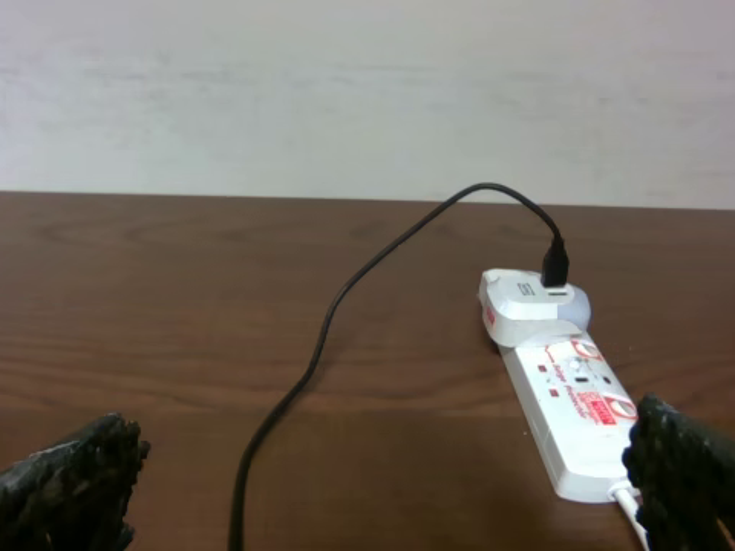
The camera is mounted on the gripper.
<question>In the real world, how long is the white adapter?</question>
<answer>0.156 meters.</answer>
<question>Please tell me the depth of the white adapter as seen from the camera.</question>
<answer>0.299 meters.</answer>
